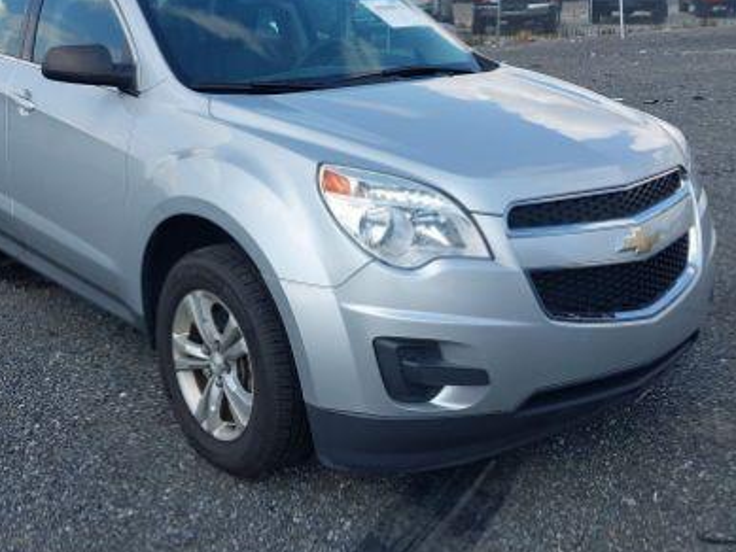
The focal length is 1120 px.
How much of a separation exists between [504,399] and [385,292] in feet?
1.55

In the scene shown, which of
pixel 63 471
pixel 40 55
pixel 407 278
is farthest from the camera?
pixel 40 55

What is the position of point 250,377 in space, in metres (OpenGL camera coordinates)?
(-0.38, -0.33, -3.61)

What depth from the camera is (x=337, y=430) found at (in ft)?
10.9

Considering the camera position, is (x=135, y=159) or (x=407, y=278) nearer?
(x=407, y=278)

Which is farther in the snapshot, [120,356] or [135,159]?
[120,356]

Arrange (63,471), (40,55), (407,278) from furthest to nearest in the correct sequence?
(40,55), (63,471), (407,278)

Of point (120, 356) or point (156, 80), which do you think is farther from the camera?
point (120, 356)

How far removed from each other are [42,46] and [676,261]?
2.85 m

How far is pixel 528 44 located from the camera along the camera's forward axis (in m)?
23.1

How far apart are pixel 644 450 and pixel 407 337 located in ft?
4.12

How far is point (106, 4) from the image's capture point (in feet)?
14.7

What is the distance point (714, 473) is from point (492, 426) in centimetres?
98

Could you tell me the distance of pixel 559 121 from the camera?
3.93 metres

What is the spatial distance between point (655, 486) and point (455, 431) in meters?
0.87

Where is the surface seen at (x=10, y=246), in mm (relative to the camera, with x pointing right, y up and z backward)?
(-1688, 137, -5206)

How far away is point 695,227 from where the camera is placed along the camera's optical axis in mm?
3978

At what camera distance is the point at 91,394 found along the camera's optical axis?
456cm

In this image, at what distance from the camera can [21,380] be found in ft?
15.4

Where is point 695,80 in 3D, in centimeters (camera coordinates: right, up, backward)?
(431, 259, -1511)

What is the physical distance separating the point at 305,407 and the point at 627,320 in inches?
39.8

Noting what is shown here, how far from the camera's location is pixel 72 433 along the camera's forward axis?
4.19 meters

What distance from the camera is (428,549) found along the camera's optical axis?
11.3 ft
